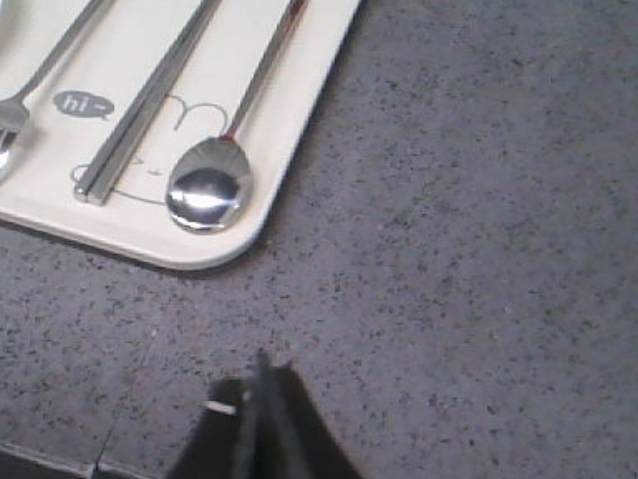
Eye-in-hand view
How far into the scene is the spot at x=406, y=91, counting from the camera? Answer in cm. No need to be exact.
Approx. 43 centimeters.
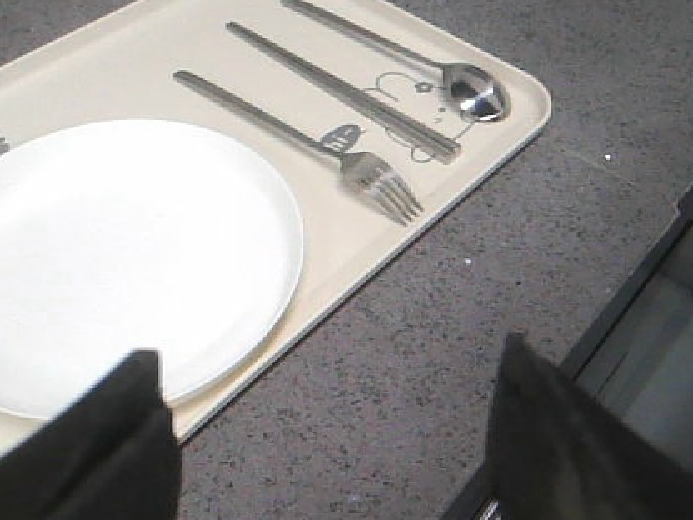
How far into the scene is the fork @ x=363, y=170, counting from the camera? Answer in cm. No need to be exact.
Approx. 43 centimeters.
